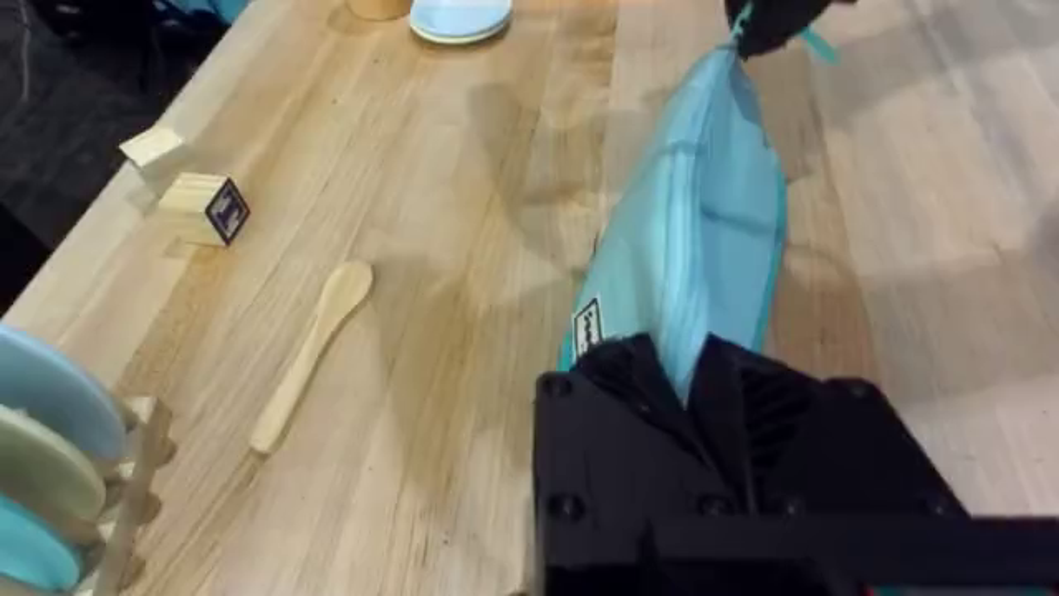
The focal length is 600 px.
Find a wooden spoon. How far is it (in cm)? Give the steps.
Position in the image: (348, 287)
Opposite edges: (263, 454), (359, 262)
Span in the image = sqrt((359 - 263)^2 + (454 - 262)^2) = 215 px
True span ≈ 11.1 cm
Depth = focal length * true span / span in the image = 600 * 11.1 / 215 = 31.0 cm
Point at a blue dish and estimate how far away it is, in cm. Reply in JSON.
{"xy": [50, 389], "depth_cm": 20.8}
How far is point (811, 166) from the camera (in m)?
0.362
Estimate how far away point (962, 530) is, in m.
0.103
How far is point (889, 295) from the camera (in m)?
0.304
